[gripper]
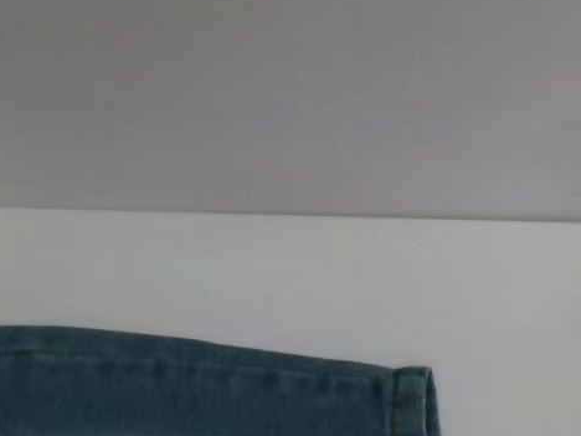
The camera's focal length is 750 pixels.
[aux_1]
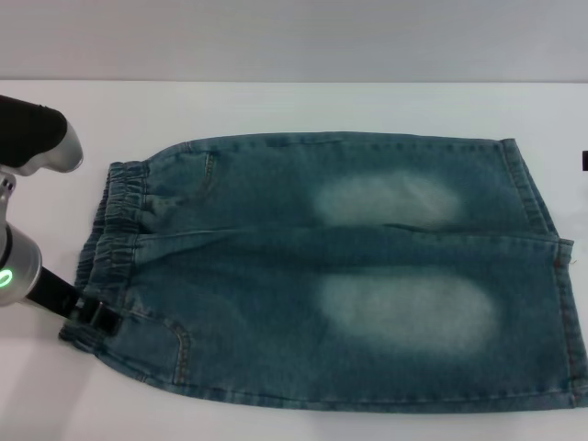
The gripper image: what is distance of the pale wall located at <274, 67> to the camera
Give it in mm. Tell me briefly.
It's roughly 410 millimetres from the lens.

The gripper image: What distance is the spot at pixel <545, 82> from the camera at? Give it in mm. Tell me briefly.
Around 388 millimetres.

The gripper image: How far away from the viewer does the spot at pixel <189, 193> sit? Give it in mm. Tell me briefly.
Its depth is about 509 millimetres.

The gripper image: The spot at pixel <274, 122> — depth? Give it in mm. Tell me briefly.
Maybe 443 millimetres.

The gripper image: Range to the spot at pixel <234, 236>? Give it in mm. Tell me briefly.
Roughly 527 millimetres from the viewpoint.

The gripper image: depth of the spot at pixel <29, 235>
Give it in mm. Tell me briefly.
It's about 547 millimetres away.

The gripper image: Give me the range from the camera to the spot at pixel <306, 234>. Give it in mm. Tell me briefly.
The camera is 520 millimetres from the spot at pixel <306, 234>.

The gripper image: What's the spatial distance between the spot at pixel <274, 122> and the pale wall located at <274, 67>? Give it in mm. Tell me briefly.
My estimate is 41 millimetres.

